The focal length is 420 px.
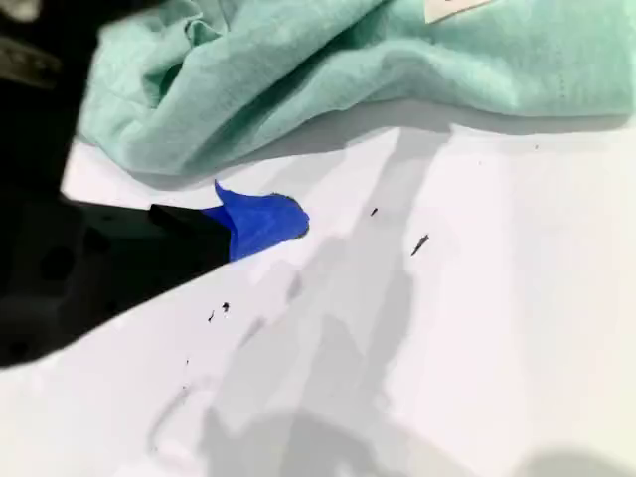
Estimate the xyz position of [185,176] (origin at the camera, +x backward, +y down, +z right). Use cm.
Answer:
(-21.2, -2.9, -7.6)

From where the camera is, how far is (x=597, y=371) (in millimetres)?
127

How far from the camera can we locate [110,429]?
0.563 ft

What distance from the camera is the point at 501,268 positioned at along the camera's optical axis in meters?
0.147

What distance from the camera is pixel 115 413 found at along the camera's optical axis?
0.567 feet

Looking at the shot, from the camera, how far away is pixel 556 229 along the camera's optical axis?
0.481 feet

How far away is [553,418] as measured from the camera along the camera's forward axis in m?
0.126

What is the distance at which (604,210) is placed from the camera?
0.474 feet

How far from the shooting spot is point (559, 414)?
0.126 m

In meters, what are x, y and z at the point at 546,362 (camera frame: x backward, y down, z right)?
(-0.132, 0.044, 0.062)

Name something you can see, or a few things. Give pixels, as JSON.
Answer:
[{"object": "tshirt", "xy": [298, 71]}]
